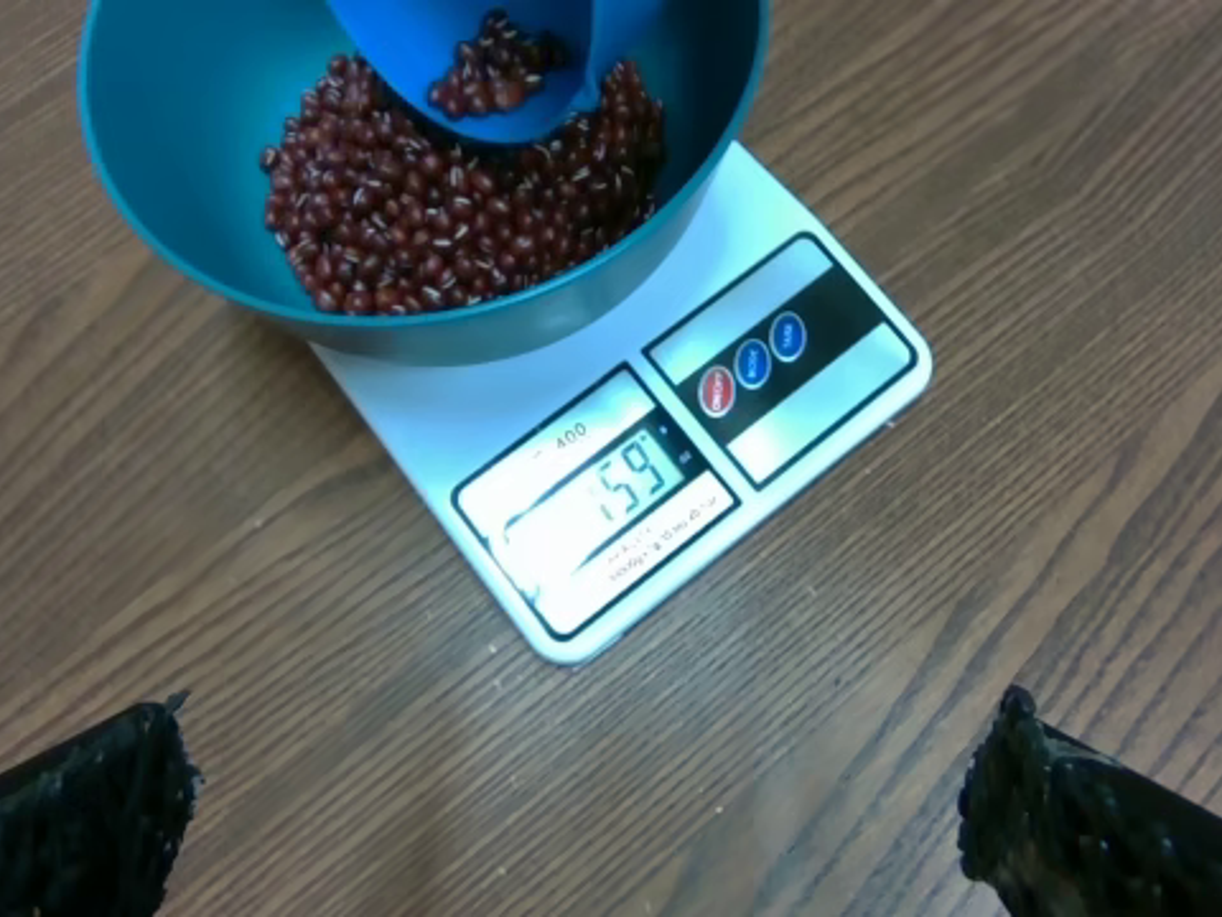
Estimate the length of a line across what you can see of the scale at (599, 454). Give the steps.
True span ≈ 15.1 cm
Opposite edges: (437, 515), (822, 227)
Span in pixels = √((822 - 437)² + (515 - 227)²) = 481 px
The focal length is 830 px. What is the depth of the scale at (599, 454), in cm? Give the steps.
Distance = focal length · true span / span in pixels = 830 · 15.1 / 481 = 26.1 cm
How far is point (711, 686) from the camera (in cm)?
24.3
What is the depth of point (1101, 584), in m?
0.245
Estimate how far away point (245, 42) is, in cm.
24.6
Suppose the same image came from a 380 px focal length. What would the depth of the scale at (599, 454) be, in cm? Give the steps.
Distance = focal length · true span / span in pixels = 380 · 15.1 / 481 = 11.9 cm
